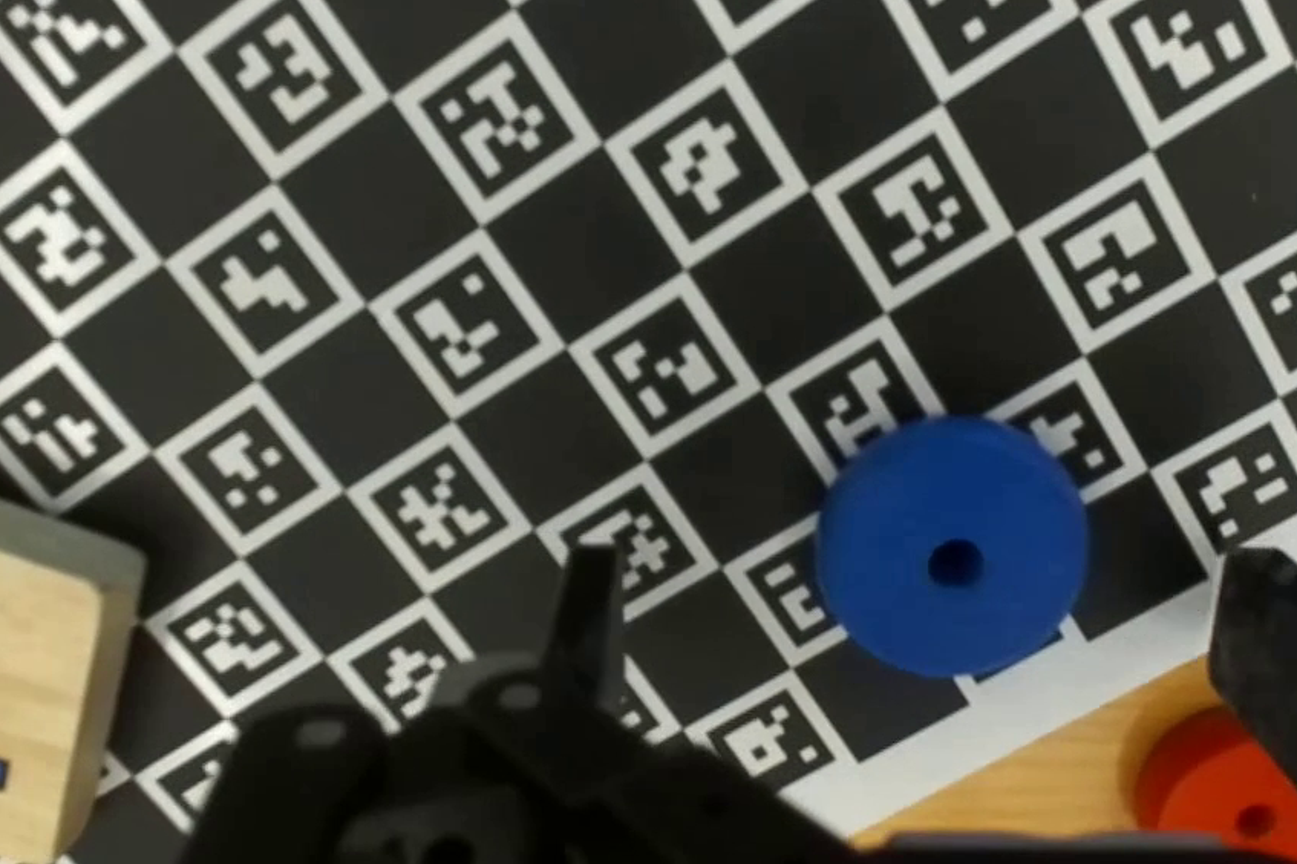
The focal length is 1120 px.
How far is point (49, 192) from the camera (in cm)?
15.2
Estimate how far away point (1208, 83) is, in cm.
14.4
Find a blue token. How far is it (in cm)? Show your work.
Position in the image: (953, 478)
Edge pixels: (813, 547), (1089, 547)
Apparent span = 1089 - 813 = 276 px
Physical span ≈ 3.8 cm
Depth = focal length · physical span / apparent span = 1120 · 3.8 / 276 = 15.4 cm
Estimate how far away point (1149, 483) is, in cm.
16.2
